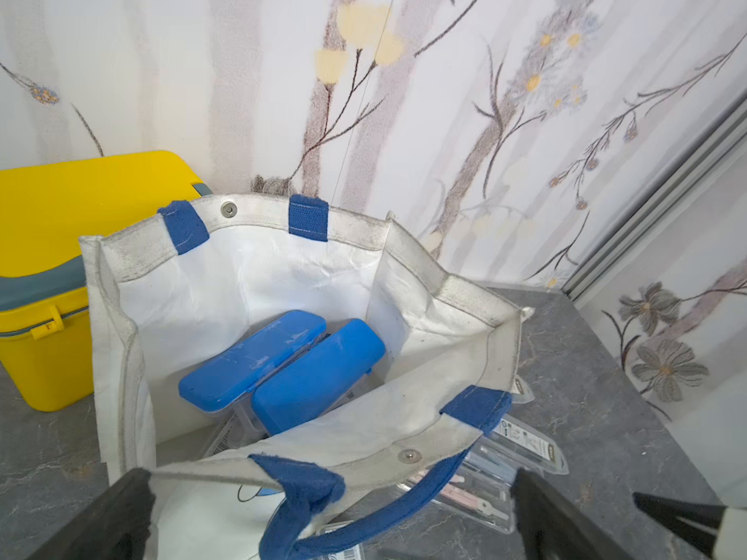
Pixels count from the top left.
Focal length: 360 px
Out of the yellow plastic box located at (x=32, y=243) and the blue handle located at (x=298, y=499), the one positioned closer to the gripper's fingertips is the blue handle.
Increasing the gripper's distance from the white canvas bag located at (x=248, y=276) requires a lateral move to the right.
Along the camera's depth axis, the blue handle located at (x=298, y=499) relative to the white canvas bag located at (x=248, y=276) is closer.
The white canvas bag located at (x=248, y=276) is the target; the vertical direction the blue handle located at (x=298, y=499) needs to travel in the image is up.
